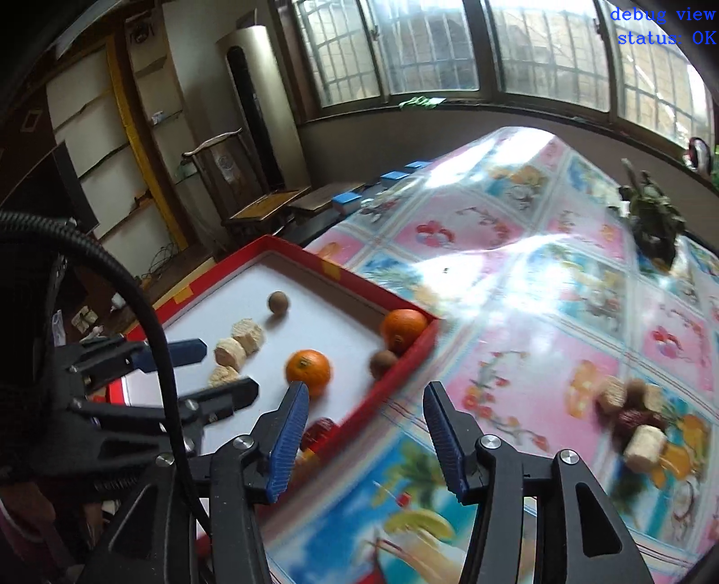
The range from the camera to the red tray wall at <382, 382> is 16.6 centimetres.
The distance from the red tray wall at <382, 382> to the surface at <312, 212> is 122.2 centimetres.
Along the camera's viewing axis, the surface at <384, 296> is 22.9 centimetres out.
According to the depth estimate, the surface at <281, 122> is 144.1 centimetres from the camera.
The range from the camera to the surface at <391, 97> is 123.7 centimetres.
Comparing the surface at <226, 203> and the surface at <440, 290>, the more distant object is the surface at <226, 203>.
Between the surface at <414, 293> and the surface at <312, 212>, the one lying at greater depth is the surface at <312, 212>.
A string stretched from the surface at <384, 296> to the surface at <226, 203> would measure 163.3 centimetres.
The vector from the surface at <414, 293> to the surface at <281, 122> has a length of 183.4 centimetres.
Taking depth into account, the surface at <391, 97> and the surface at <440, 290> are 161.4 centimetres apart.
